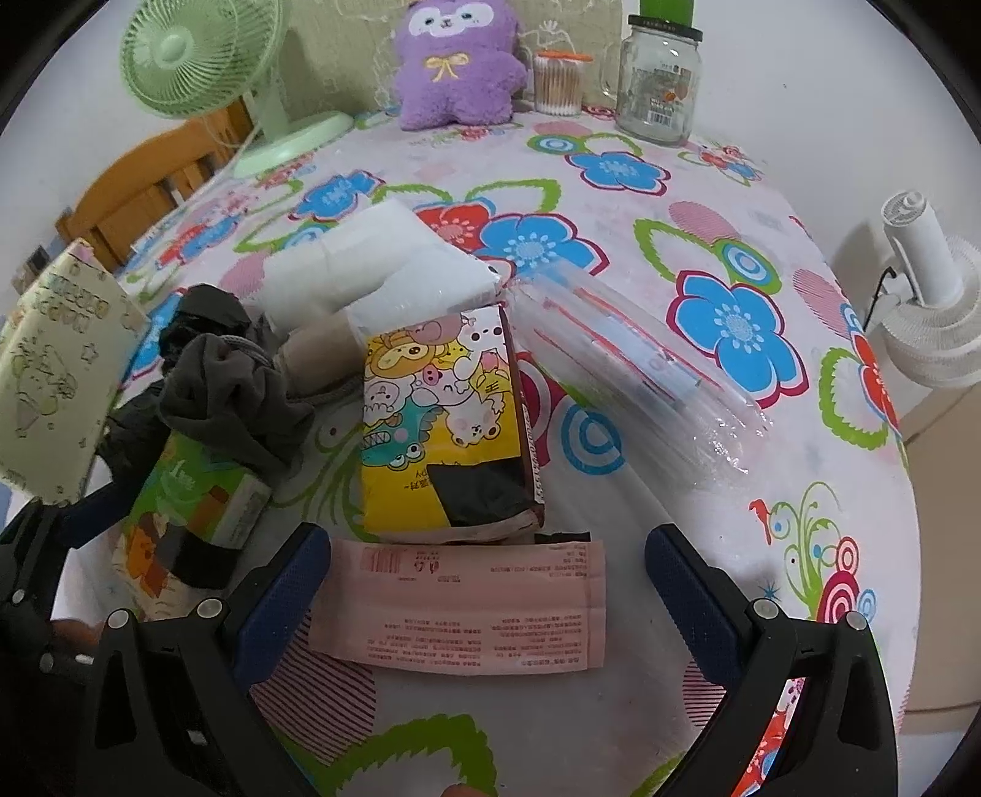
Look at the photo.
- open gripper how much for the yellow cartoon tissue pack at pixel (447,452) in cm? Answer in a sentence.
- I'd say 4.9 centimetres.
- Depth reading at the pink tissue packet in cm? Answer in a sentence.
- Its depth is about 9.7 centimetres.
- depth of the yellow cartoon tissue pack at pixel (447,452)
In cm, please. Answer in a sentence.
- The depth is 10.3 centimetres.
